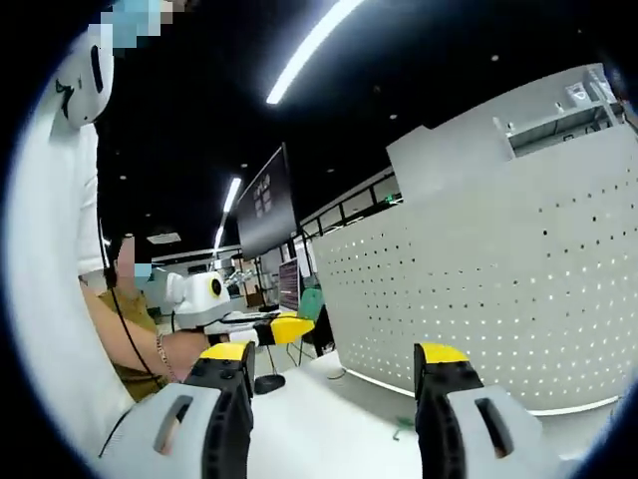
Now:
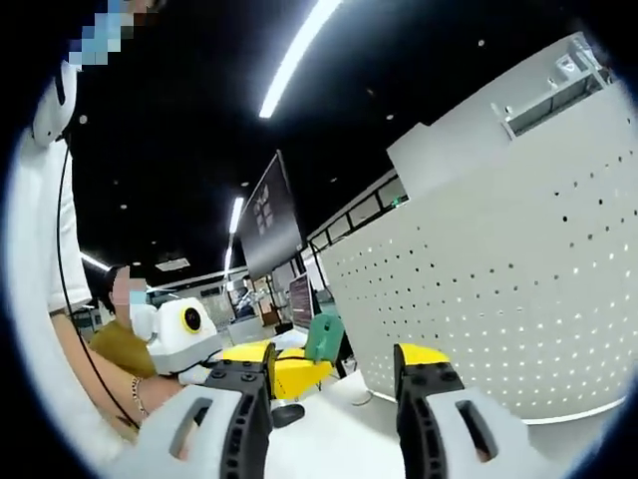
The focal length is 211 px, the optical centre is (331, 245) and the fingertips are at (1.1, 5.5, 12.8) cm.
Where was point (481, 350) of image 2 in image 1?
[463, 338]
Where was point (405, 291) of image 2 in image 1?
[390, 280]
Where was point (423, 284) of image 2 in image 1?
[407, 275]
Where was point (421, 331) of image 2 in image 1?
[401, 316]
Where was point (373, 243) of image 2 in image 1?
[364, 236]
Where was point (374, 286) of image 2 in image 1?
[362, 274]
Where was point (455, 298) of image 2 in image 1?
[437, 289]
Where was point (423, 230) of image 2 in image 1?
[412, 229]
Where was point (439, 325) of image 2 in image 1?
[419, 312]
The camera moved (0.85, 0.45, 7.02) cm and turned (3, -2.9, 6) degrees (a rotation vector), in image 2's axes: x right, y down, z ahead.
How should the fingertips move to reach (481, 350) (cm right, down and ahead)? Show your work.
In image 1: (463, 338)
Lens distortion: too large to triangulate
Depth ≈ 19.4 cm
Right of the camera ≈ 19.4 cm
Down from the camera ≈ 13.5 cm
Offset = (right, down, depth) − fingertips = (19.4, 13.5, 19.4) − (1.1, 5.5, 12.8) = (18.3, 8.0, 6.6) cm
Would the fingertips close on that exact spot? no
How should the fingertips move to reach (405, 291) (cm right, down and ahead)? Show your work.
In image 1: (390, 280)
Lens distortion: small
With the camera's turn undone = (390, 280) rotated by (-3, 2.9, -6) degrees = (406, 285)
Shift in y = 285 − 291 = -6 px, too small to triangulate
Depth ≈ 29.6 cm
Right of the camera ≈ 11.1 cm
Down from the camera ≈ 6.9 cm
Offset = (right, down, depth) − fingertips = (11.1, 6.9, 29.6) − (1.1, 5.5, 12.8) = (10.0, 1.4, 16.8) cm
Would the fingertips close on that exact spot? no
